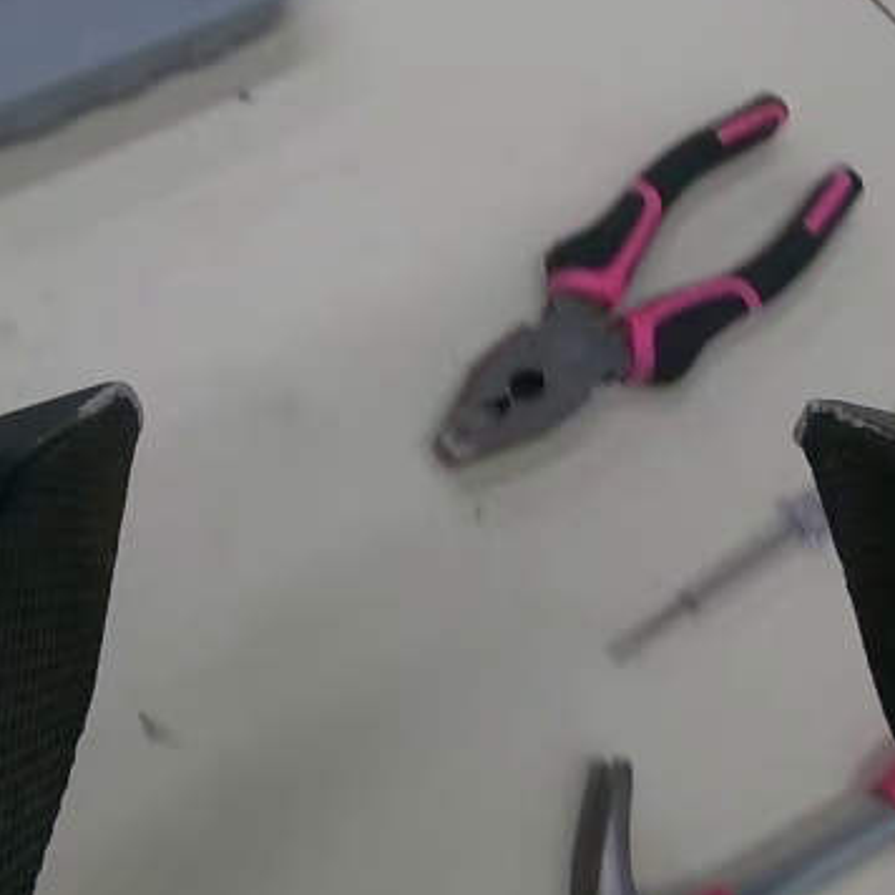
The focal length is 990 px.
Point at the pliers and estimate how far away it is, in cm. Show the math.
Pixel: (546, 365)
Opposite edges: (579, 235), (691, 364)
Apparent span = √((691 − 579)² + (364 − 235)²) = 171 px
Actual span ≈ 4.5 cm
Distance from the camera = focal length × actual span ÷ apparent span = 990 × 4.5 ÷ 171 = 26.1 cm
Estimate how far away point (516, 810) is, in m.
0.214
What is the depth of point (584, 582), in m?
0.237
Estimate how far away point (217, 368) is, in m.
0.242
